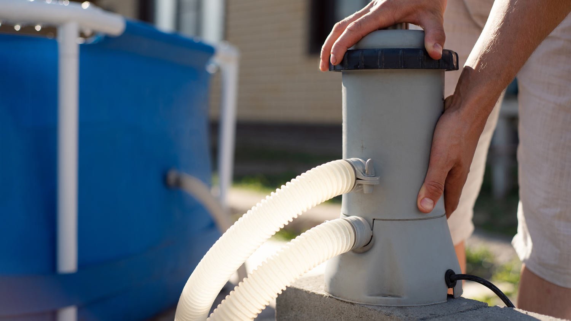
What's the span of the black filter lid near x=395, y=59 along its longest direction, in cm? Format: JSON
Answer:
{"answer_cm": 16.4}
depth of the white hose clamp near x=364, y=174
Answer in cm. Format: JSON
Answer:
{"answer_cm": 113.0}
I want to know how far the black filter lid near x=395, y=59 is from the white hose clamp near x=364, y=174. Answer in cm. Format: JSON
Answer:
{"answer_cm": 15.3}
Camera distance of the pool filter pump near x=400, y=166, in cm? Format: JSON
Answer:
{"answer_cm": 114.0}
